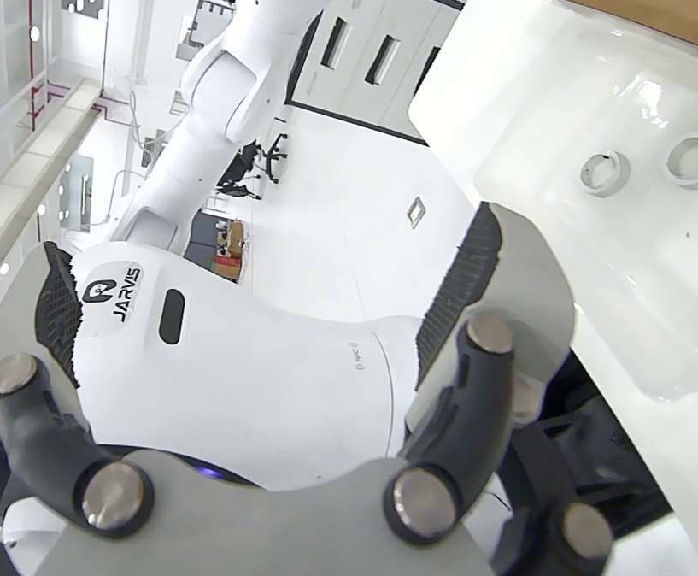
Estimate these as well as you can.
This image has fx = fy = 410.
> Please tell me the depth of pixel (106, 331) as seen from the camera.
approximately 36.0 centimeters
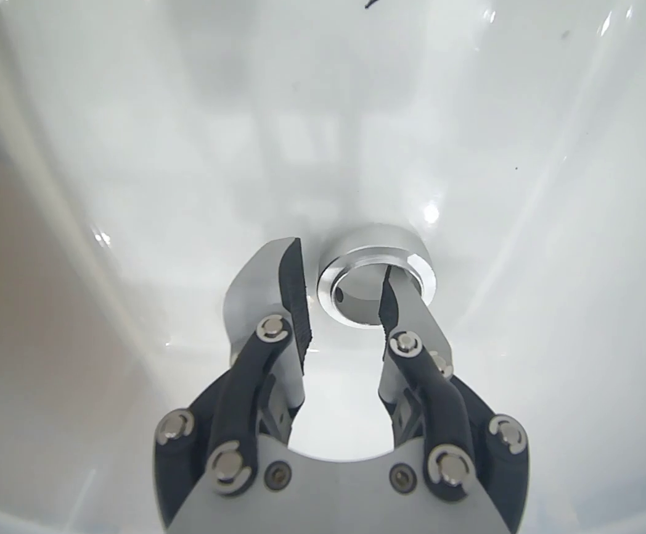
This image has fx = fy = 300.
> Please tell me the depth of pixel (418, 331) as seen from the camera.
approximately 9.4 centimeters
